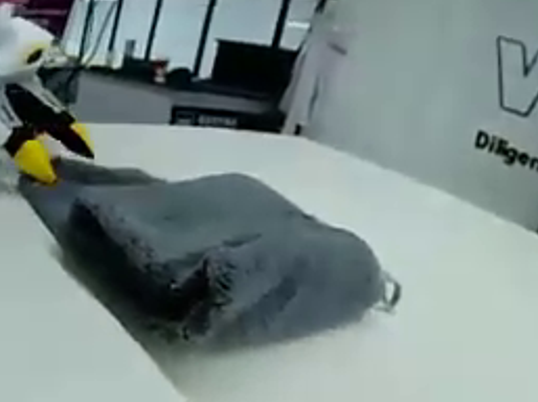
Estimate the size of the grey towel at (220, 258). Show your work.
Physical size ≈ 25.0 cm
Opposite edges: (61, 245), (382, 272)
Apparent size = √((382 − 61)² + (272 − 245)²) = 322 px
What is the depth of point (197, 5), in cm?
442.4
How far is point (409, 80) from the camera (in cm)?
256.4
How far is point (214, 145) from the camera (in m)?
0.87
